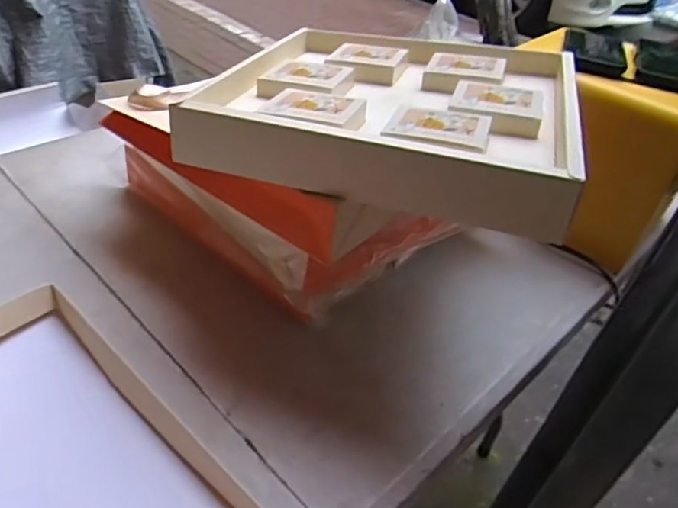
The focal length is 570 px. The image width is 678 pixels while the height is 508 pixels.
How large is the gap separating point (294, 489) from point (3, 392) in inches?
11.33

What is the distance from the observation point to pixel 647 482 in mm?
1523

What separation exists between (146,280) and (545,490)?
0.703 m

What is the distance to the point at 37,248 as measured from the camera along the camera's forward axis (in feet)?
2.211

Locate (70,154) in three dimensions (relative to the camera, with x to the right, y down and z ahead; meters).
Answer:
(-0.417, -0.154, 0.842)

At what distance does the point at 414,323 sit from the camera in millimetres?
669

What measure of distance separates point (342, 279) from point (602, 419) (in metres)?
0.451

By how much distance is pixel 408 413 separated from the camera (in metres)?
0.584

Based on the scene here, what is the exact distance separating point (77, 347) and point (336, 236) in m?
0.290

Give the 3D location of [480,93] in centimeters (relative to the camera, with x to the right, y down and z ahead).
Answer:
(14.5, -16.7, 59.3)

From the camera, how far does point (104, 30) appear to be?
1899 millimetres

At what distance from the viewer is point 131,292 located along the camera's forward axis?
0.637 meters

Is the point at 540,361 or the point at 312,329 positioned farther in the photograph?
the point at 540,361

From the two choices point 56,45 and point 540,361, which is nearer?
point 540,361

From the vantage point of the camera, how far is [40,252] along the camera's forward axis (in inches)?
26.35

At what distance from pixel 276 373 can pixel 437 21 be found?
30.21 inches

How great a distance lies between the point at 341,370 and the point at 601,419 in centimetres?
41.8

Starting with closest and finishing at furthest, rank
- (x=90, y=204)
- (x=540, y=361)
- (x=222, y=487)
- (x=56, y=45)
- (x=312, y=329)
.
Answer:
1. (x=222, y=487)
2. (x=312, y=329)
3. (x=540, y=361)
4. (x=90, y=204)
5. (x=56, y=45)

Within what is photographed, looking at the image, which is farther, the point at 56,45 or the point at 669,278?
the point at 56,45

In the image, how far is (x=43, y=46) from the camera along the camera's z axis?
1.728 m

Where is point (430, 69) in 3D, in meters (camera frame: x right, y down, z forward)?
(0.107, -0.221, 0.674)

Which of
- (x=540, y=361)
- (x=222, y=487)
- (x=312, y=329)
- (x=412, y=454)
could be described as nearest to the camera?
(x=222, y=487)

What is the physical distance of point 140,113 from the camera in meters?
0.645
